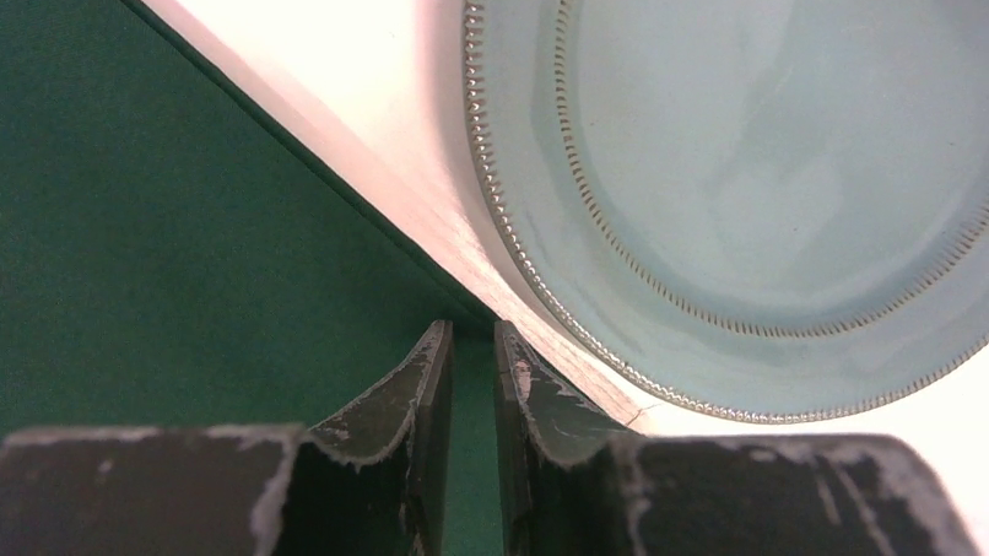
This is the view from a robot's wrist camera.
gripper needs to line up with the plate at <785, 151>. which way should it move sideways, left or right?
right
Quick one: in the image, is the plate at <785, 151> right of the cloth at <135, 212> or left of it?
right
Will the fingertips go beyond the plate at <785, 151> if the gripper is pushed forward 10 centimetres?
yes
